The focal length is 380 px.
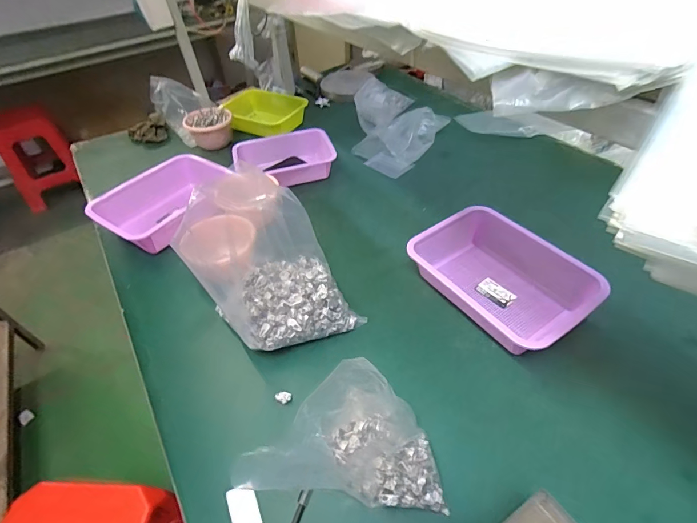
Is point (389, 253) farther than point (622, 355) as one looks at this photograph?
Yes

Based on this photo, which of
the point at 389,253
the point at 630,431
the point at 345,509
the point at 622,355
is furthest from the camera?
the point at 389,253

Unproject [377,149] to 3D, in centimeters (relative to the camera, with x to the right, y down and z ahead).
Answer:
(8.4, -32.8, 110.0)

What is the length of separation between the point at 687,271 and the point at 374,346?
462 millimetres

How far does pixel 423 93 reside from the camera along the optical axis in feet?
4.558

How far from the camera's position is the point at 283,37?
4.253ft

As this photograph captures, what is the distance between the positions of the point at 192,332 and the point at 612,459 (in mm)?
704

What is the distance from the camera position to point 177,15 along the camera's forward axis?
3.697 ft

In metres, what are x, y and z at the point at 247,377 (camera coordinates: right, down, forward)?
(-0.170, 0.195, 0.633)

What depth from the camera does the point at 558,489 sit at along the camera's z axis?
492mm

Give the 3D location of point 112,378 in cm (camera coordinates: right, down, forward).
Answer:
(-99.2, 49.0, 158.1)

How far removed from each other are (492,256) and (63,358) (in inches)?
65.56

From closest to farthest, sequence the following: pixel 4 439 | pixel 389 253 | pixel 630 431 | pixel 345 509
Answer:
pixel 345 509
pixel 630 431
pixel 389 253
pixel 4 439

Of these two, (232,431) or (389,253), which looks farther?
(389,253)

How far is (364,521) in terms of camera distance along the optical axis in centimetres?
48.4

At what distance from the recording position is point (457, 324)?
684mm

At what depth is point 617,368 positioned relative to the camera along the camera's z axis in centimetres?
59.7

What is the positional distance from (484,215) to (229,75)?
2.331 meters

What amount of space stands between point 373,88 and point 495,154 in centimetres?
46.6

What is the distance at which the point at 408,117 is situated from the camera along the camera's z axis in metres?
1.137

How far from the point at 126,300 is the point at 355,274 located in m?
0.462

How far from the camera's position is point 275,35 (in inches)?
49.87
